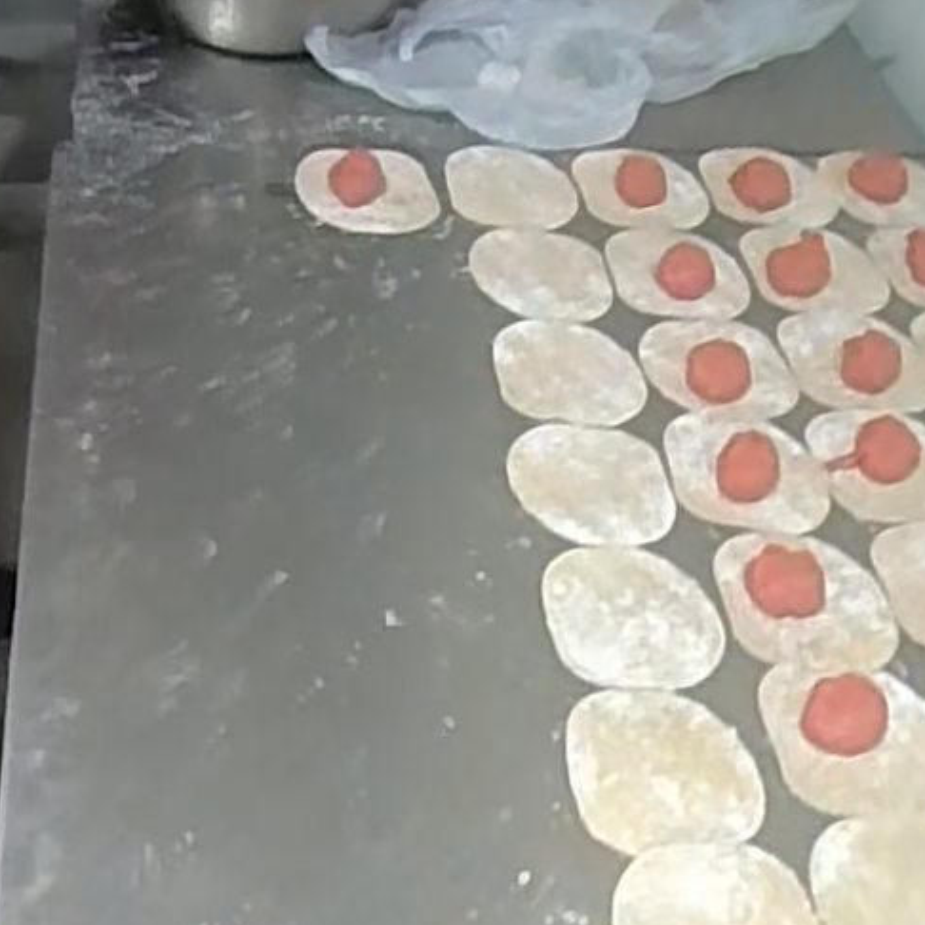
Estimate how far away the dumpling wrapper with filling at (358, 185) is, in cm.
82.4
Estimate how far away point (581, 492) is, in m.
0.685
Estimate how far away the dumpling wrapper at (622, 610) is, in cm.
62.7
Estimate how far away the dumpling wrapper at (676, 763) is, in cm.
56.9
